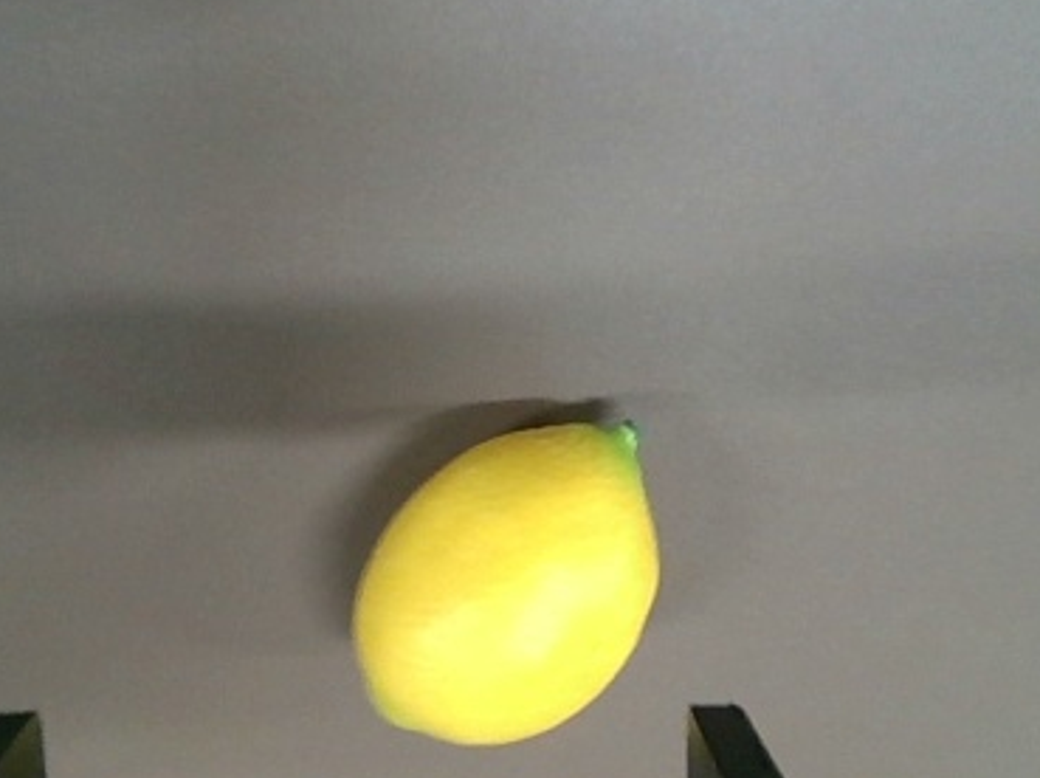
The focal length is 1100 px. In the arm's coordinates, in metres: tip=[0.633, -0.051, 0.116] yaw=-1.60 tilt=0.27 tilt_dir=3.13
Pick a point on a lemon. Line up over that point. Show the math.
Lemon: pixel (511, 576)
Going straight down, the gripper lands at: (388, 413)
Error right in the picture ≈ 0.025 m
Error up in the picture ≈ -0.012 m
Picture right, in the arm's axes = (cos(yaw), sin(yaw)) = (cos(-1.60), sin(-1.60)) = (-0.029, -1.000)
Picture up, in the arm's axes = (-sin(yaw), cos(yaw)) = (1.000, -0.029)
Move = error right × picture right + error up × picture up = 0.025 × (-0.029, -1.000) + (-0.012) × (1.000, -0.029) = (-0.013, -0.025) m
New position = tip + move = (0.633, -0.051) + (-0.013, -0.025) = (0.620, -0.076) m
Distance to move = √((-0.013)² + (-0.025)²) = 0.028 m
Lined up before the move (within 0.02 m)? 0.028 ≥ 0.02, so no
